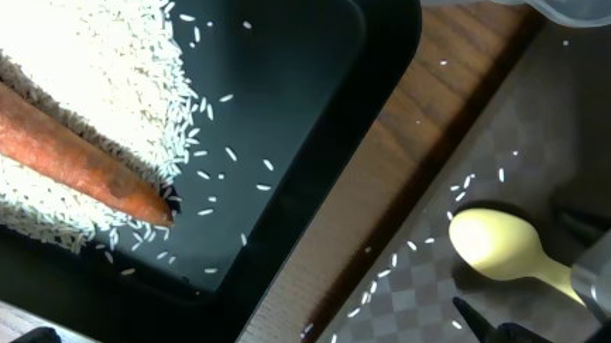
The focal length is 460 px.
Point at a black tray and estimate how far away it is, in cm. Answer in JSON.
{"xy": [311, 68], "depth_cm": 20.5}
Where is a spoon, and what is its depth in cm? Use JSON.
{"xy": [495, 239], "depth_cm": 23.4}
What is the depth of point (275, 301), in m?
0.24
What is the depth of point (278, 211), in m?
0.22
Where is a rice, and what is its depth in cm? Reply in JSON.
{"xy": [44, 2], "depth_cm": 18.8}
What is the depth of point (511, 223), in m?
0.23
